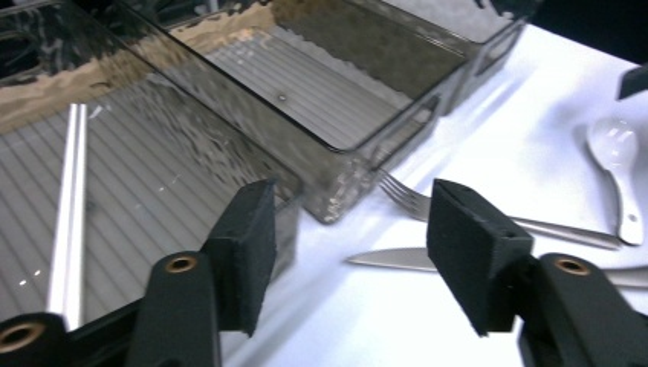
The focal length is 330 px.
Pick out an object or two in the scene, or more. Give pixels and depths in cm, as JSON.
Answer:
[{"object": "pale stick", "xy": [69, 214], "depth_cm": 22.1}]

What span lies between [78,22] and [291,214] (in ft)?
0.79

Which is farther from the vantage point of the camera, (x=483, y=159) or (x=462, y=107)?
(x=462, y=107)

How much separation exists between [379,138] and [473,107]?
193mm

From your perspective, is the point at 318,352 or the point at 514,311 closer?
the point at 514,311

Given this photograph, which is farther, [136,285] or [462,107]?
[462,107]

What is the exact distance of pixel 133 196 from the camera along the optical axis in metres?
0.24

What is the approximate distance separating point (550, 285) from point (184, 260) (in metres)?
0.07

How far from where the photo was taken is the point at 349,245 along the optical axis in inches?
9.16

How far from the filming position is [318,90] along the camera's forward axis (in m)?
0.33

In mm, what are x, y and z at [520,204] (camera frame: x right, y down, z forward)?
(161, 17, 270)

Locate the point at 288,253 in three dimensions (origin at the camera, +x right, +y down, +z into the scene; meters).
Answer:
(-0.022, 0.042, 0.204)

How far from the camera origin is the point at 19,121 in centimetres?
26.4

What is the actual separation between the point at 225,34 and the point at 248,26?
31mm

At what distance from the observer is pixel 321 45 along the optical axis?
357mm

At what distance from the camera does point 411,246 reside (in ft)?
0.78

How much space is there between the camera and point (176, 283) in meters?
0.06

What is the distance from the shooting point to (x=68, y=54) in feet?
0.88
